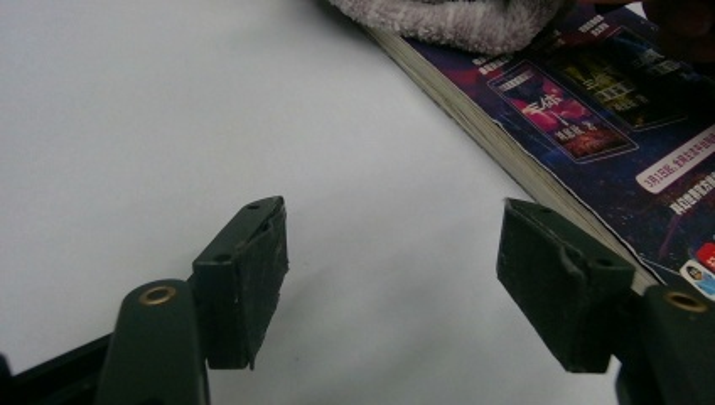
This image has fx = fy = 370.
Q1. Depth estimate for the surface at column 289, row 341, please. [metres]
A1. Estimated at 0.107 metres.

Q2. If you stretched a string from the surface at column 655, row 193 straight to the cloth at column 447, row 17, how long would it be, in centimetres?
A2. Close to 12.1 centimetres.

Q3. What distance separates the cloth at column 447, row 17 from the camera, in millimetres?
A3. 178 millimetres or so.

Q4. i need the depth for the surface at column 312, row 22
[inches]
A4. Looks like 7.9 inches.

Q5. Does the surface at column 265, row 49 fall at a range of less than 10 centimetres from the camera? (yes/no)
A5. no

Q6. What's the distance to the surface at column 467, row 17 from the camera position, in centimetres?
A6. Roughly 17.8 centimetres from the viewpoint.

